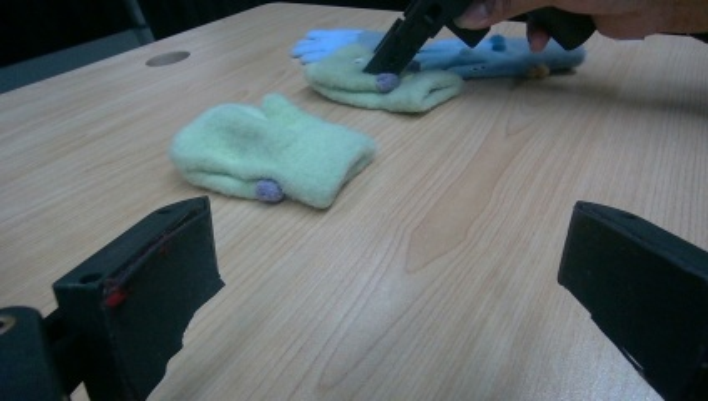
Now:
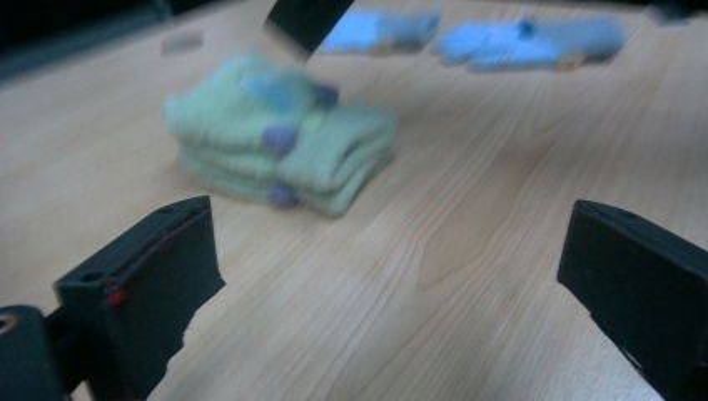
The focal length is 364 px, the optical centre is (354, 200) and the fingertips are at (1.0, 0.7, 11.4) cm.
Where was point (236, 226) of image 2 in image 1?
[228, 221]
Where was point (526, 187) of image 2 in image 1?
[502, 181]
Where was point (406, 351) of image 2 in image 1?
[397, 328]
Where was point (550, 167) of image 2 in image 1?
[523, 164]
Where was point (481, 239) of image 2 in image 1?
[463, 228]
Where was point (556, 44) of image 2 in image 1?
[526, 55]
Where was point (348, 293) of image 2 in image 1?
[339, 278]
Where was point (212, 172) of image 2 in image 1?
[203, 171]
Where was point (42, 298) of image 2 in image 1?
[41, 299]
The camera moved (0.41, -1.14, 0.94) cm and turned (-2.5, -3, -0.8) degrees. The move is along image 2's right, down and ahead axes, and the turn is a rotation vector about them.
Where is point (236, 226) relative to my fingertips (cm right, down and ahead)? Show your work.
In image 1: (228, 221)
Lens distortion: small
With the camera's turn undone = (228, 221) rotated by (2.5, 3, 0.8) degrees = (249, 203)
Shift in y = 203 − 226 = -23 px
Pixels from centre = 203 − 200 = 3 px
Depth = (focal length × move down − pixels from centre × move ahead) / shift = (364 × (-1.14) − 3 × 0.94) / (-23) = (-414.96 − 2.82) / (-23) = -417.78 / (-23) = 18.2 cm
Right of the camera = (x − centre x) × depth / focal length = (236 − 354) × 18.2 / 364 = -5.9 cm
Down from the camera = (y − centre y) × depth / focal length = (226 − 200) × 18.2 / 364 = 1.3 cm
From the fingertips = (right, down, depth) − fingertips = (-5.9, 1.3, 18.2) − (1.0, 0.7, 11.4) = (-6.9, 0.6, 6.8) cm
If I closed now, would that point be between the fingertips? no
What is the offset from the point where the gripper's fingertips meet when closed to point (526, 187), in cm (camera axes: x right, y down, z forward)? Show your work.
In image 1: (502, 181)
Lens distortion: small
With the camera's turn undone = (502, 181) rotated by (2.5, 3, 0.8) degrees = (526, 167)
Shift in y = 167 − 187 = -20 px
Pixels from centre = 167 − 200 = -33 px
Depth = (focal length × move down − pixels from centre × move ahead) / shift = (364 × (-1.14) − (-33) × 0.94) / (-20) = (-414.96 − (-31.02)) / (-20) = -383.94 / (-20) = 19.2 cm
Right of the camera = (x − centre x) × depth / focal length = (526 − 354) × 19.2 / 364 = 9.1 cm
Down from the camera = (y − centre y) × depth / focal length = (187 − 200) × 19.2 / 364 = -0.7 cm
From the fingertips = (right, down, depth) − fingertips = (9.1, -0.7, 19.2) − (1.0, 0.7, 11.4) = (8.1, -1.4, 7.8) cm
If I closed now, would that point be between the fingertips? no
